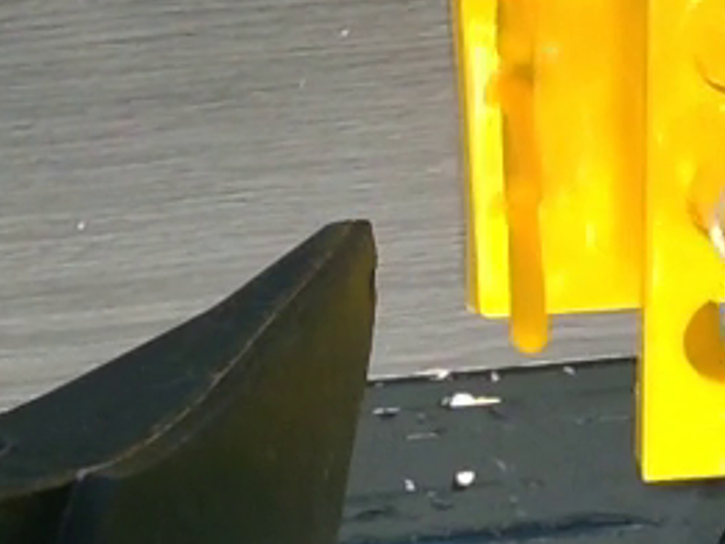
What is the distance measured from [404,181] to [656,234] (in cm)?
11.0

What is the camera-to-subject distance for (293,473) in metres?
0.12

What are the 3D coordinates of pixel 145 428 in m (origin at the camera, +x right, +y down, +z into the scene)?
(-0.016, 0.011, 0.088)

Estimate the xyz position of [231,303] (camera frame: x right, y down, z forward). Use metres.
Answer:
(-0.013, 0.003, 0.121)

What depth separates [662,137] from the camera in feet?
0.66

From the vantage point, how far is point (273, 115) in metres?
0.30

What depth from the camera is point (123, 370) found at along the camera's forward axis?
0.10m

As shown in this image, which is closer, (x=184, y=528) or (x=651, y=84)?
(x=184, y=528)

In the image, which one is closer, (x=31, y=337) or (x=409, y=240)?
(x=409, y=240)

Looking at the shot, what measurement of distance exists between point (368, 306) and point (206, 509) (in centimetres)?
6.5

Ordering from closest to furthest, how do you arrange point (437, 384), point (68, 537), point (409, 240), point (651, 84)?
point (68, 537) < point (651, 84) < point (409, 240) < point (437, 384)

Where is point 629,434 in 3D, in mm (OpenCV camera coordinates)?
(83, 51, 340)

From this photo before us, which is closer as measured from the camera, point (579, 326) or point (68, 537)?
point (68, 537)

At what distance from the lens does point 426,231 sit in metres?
0.31

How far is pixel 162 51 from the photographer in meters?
0.30

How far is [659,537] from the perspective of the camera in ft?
1.16

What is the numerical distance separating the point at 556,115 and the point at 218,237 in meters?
0.10

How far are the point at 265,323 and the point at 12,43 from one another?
0.21 meters

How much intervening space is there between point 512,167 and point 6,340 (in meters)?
0.16

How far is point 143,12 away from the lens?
292mm

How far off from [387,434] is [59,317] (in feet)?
0.33

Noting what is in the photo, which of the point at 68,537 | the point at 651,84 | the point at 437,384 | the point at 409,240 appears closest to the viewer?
the point at 68,537

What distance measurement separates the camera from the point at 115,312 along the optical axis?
33.4 cm
